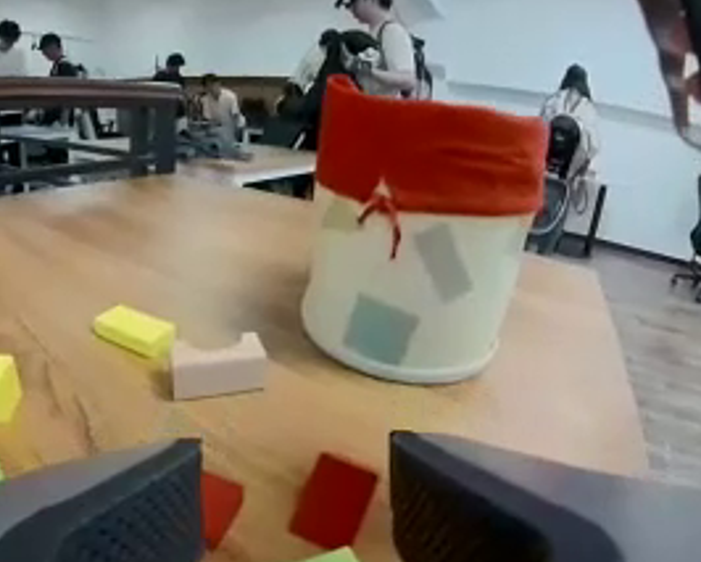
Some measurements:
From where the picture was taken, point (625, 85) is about 3.471 m away.
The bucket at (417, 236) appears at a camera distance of 0.252 m.
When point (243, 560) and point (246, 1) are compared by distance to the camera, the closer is point (243, 560).
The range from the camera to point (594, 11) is 3.296 m.
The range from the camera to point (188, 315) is 0.337 m.
